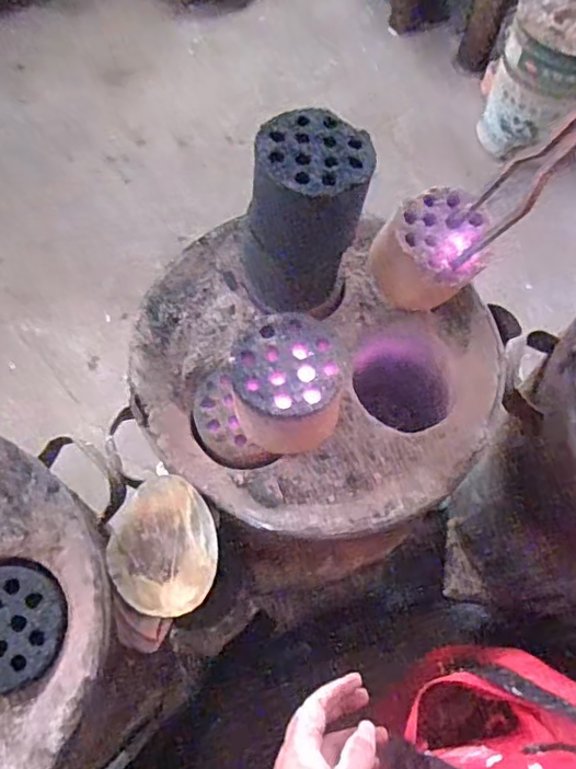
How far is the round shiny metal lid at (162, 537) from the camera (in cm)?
55.2
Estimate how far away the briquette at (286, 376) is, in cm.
56.5
